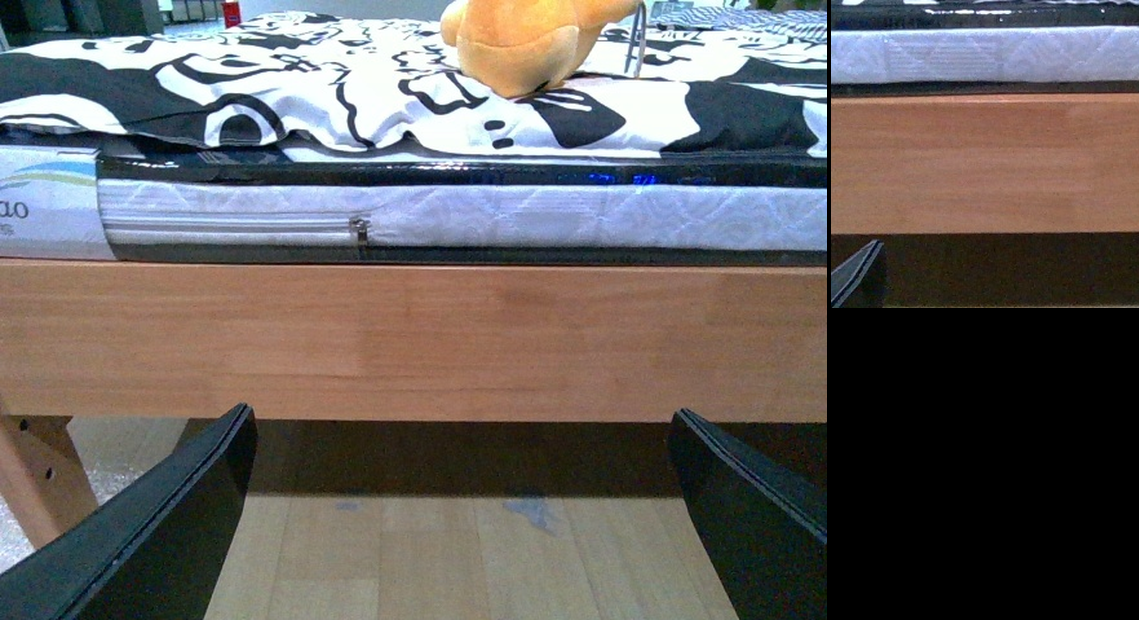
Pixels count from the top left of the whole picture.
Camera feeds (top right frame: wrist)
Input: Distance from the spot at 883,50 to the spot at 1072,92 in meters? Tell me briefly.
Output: roughly 0.191 m
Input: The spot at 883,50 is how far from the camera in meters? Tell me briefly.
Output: 0.471 m from the camera.
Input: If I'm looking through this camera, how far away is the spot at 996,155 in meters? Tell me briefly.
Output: Somewhere near 0.491 m.
